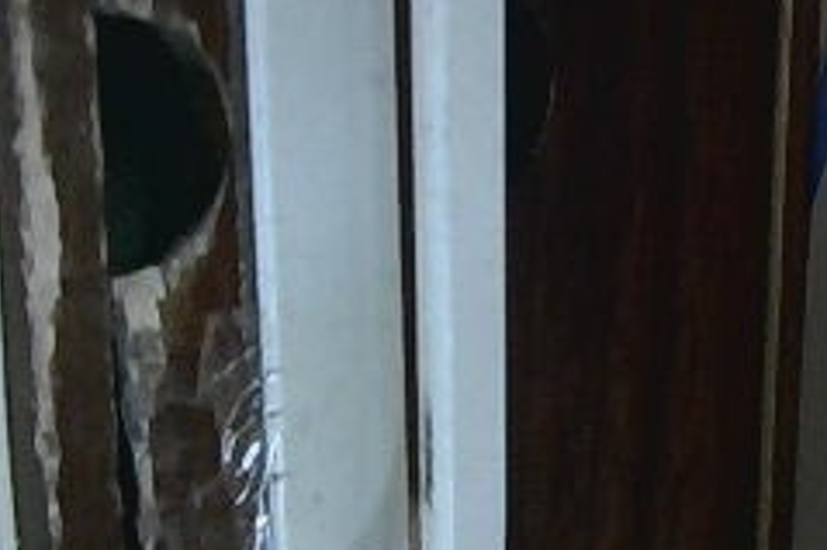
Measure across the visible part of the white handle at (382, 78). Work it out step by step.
Actual span ~ 3.9 cm
Endpoints: (248, 83), (501, 74)
Span in the image = sqrt((501 - 248)**2 + (83 - 74)**2) = 253 px
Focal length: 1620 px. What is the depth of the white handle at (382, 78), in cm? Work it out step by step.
Distance = focal length * actual span / span in the image = 1620 * 3.9 / 253 = 25.0 cm
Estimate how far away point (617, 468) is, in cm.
34.0
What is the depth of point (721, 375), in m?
0.365
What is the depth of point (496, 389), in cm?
25.0
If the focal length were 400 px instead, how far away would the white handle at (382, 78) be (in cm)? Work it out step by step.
Distance = focal length * actual span / span in the image = 400 * 3.9 / 253 = 6.2 cm
